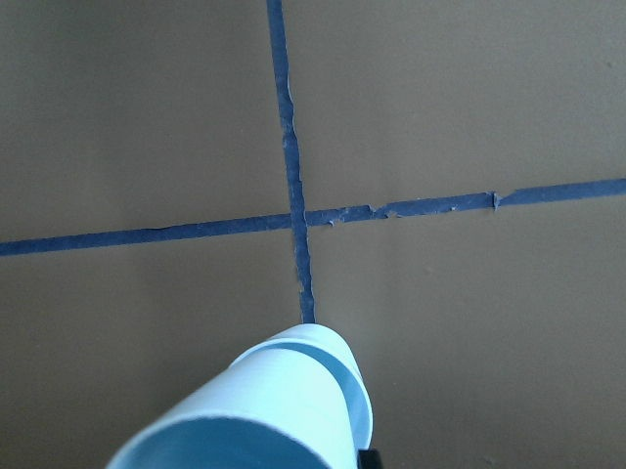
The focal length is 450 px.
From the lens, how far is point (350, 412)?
23.4 centimetres

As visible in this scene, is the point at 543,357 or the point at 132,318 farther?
the point at 132,318

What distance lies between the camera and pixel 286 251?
0.980 ft

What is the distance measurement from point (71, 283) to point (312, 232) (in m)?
0.17

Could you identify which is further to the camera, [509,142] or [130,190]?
[130,190]

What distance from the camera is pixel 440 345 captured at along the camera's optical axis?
28.9cm

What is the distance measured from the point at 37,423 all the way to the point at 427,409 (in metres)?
0.27

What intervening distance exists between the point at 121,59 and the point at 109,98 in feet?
0.09

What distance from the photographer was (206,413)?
13.2 cm

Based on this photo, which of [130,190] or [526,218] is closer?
[526,218]

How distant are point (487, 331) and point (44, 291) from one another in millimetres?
302

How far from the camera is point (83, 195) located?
1.030ft

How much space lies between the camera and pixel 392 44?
0.947 ft

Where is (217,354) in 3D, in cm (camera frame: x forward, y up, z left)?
(30.5, -8.2, 6.5)

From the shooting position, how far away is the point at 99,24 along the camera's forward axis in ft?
1.02

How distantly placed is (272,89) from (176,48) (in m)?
0.07

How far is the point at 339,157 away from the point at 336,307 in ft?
0.32

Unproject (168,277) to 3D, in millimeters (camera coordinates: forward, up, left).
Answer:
(308, -31, 99)

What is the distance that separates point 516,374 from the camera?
0.28 m

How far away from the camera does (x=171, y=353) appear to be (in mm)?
309

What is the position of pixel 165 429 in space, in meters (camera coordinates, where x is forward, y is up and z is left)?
(0.148, -0.064, 0.048)
